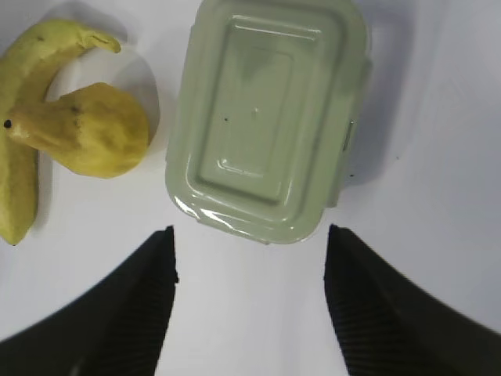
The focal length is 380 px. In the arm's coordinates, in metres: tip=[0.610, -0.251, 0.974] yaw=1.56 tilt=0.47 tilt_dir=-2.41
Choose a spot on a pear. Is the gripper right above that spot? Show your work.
Pear: at (92, 131)
Going straight down, the gripper lands at: (301, 205)
Offset right in the picture ≈ -0.136 m
Offset up in the picture ≈ 0.042 m
Picture right, in the arm's axes = (cos(yaw), sin(yaw)) = (cos(1.56), sin(1.56)) = (0.011, 1.000)
Picture up, in the arm's axes = (-sin(yaw), cos(yaw)) = (-1.000, 0.011)
Move = offset right × picture right + offset up × picture up = -0.136 × (0.011, 1.000) + 0.042 × (-1.000, 0.011) = (-0.043, -0.136) m
New position = tip + move = (0.610, -0.251) + (-0.043, -0.136) = (0.567, -0.387) m
Distance to move = √((-0.043)² + (-0.136)²) = 0.143 m
Lined up (within 0.02 m)? 0.143 ≥ 0.02, so no
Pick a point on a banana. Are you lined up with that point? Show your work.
Banana: at (51, 43)
Going straight down, the gripper lands at: (301, 205)
Offset right in the picture ≈ -0.194 m
Offset up in the picture ≈ 0.108 m
Picture right, in the arm's axes = (cos(yaw), sin(yaw)) = (cos(1.56), sin(1.56)) = (0.011, 1.000)
Picture up, in the arm's axes = (-sin(yaw), cos(yaw)) = (-1.000, 0.011)
Move = offset right × picture right + offset up × picture up = -0.194 × (0.011, 1.000) + 0.108 × (-1.000, 0.011) = (-0.110, -0.193) m
New position = tip + move = (0.610, -0.251) + (-0.110, -0.193) = (0.500, -0.444) m
Distance to move = √((-0.110)² + (-0.193)²) = 0.222 m
Lined up (within 0.02 m)? 0.222 ≥ 0.02, so no
